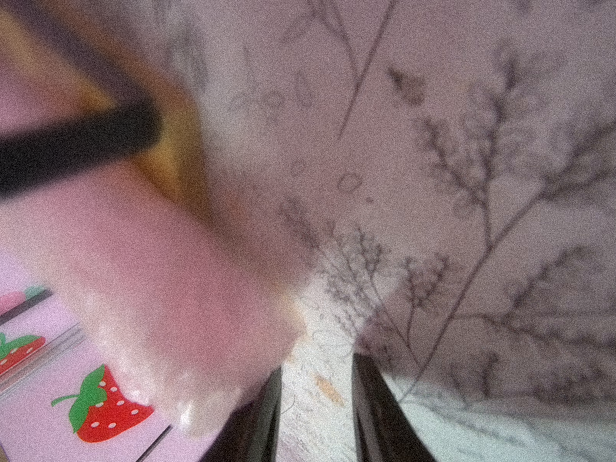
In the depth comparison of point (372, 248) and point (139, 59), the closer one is point (372, 248).
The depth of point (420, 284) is 0.064 m.
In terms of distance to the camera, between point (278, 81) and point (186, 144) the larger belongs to point (186, 144).
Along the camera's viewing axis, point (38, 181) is 0.060 m out.
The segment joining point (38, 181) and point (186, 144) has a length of 0.038 m.
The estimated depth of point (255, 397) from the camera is 0.075 m.
